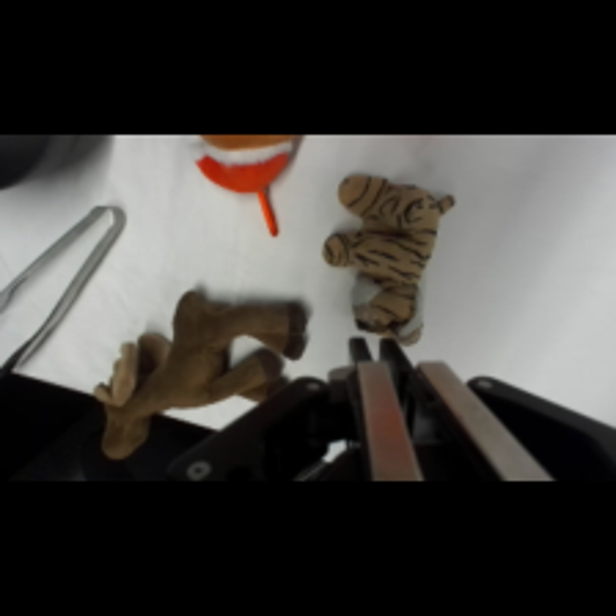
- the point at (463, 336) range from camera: 13.0 inches.
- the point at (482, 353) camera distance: 13.2 inches.
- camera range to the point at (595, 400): 13.5 inches.
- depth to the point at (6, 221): 12.7 inches.
